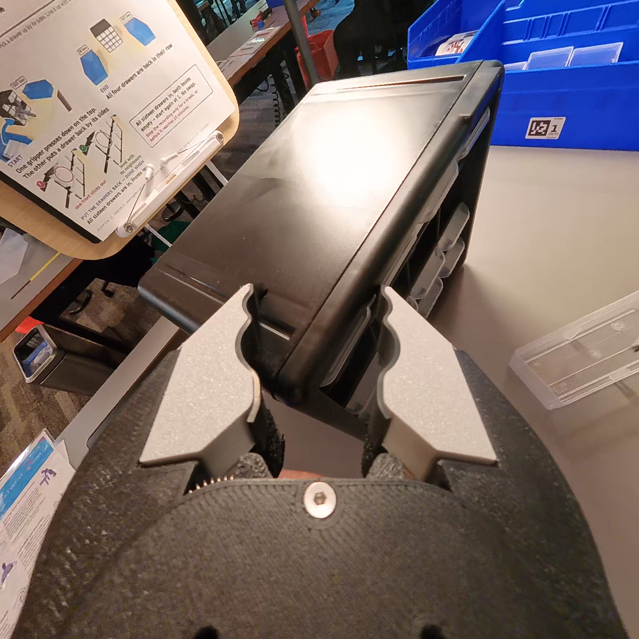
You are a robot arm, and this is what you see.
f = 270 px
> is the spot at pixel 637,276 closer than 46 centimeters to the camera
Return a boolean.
True
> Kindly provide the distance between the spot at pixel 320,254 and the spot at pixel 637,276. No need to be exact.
36 centimeters.
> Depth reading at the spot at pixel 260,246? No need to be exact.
17 centimeters.
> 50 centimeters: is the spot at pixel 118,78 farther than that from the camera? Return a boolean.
False
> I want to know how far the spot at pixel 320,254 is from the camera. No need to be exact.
15 centimeters.
